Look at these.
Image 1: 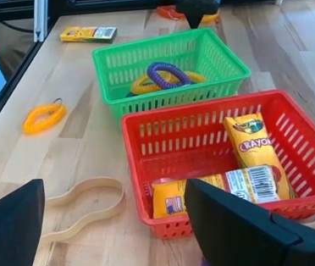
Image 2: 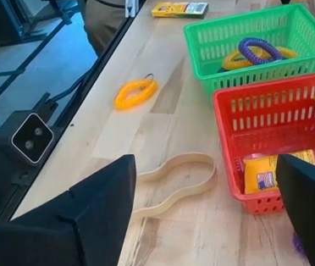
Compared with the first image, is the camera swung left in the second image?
yes
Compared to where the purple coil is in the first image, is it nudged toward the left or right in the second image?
right
